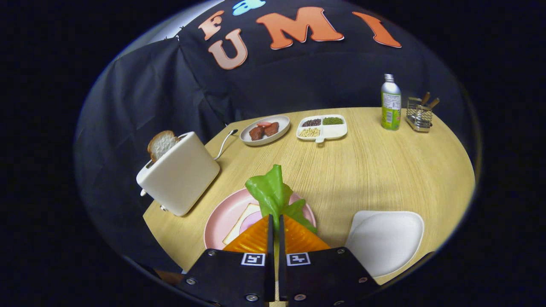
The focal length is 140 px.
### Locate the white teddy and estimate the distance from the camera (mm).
I can't see the white teddy here.

